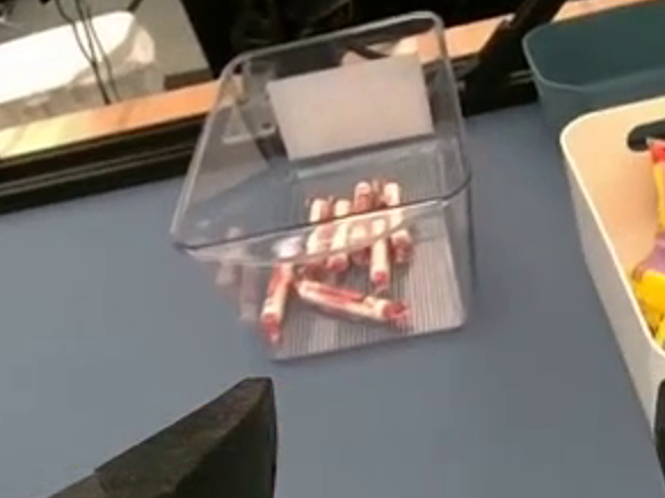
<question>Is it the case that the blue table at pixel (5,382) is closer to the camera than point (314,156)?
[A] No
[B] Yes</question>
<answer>B</answer>
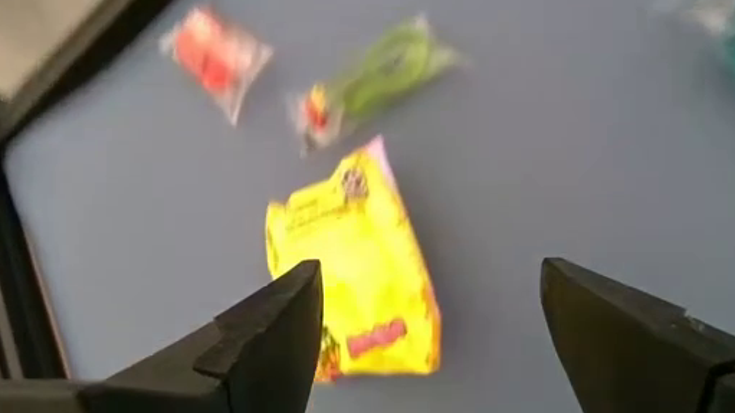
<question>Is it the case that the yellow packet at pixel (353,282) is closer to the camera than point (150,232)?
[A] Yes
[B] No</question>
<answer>A</answer>
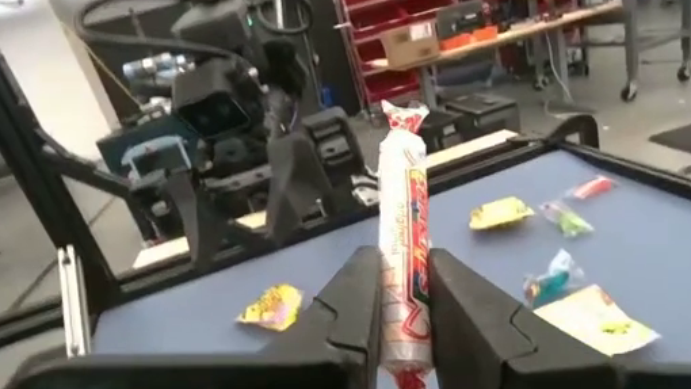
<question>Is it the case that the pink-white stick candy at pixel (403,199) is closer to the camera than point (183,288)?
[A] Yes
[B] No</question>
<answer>A</answer>
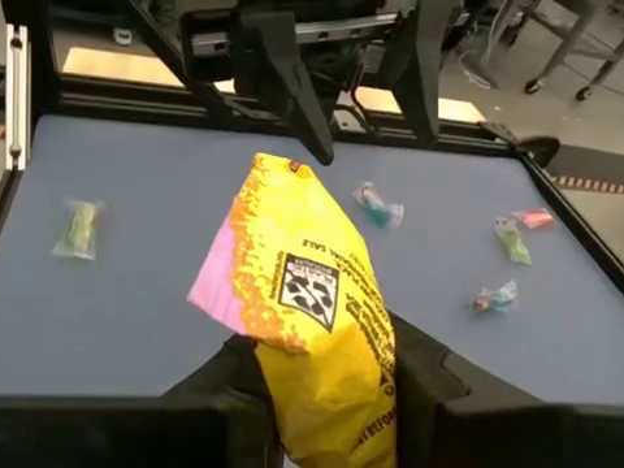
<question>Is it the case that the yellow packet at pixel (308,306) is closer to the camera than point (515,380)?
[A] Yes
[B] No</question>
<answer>A</answer>
